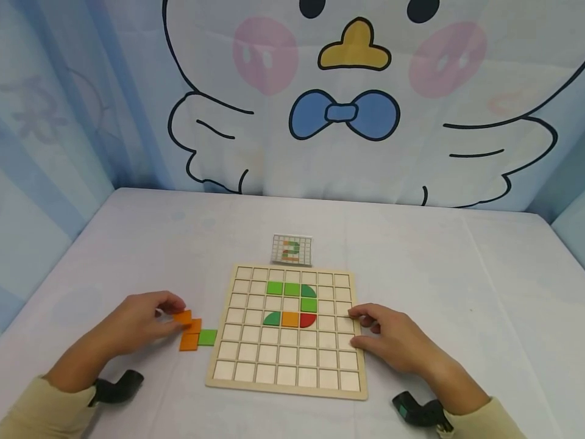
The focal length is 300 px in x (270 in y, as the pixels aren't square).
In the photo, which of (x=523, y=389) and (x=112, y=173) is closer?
(x=523, y=389)

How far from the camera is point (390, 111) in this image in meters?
0.55

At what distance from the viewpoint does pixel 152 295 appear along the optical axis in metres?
0.41

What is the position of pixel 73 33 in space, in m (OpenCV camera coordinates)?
(-0.364, -0.339, 0.478)

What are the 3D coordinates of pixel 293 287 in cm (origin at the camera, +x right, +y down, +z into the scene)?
(0.0, 13.2, 52.0)

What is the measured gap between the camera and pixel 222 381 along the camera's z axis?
1.326ft

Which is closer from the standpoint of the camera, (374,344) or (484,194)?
(374,344)

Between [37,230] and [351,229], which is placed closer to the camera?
[37,230]

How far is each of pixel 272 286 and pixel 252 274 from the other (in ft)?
0.15

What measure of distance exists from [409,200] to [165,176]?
1.876 feet

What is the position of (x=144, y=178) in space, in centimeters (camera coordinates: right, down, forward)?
(-36.6, -11.2, 71.7)

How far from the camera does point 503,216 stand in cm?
69.1

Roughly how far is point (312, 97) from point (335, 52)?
82 millimetres

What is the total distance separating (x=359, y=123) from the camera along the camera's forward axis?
23.10 inches

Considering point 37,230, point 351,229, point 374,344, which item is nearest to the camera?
point 374,344

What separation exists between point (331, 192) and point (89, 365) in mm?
564

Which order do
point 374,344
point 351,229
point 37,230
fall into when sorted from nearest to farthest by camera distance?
point 374,344, point 37,230, point 351,229

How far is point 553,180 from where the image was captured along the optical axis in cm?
63.6

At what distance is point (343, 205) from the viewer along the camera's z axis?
71.1 centimetres

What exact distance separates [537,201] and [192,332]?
77.3 centimetres

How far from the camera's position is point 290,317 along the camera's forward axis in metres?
0.48

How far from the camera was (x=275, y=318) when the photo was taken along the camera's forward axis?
47.6 cm

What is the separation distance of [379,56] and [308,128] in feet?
0.56
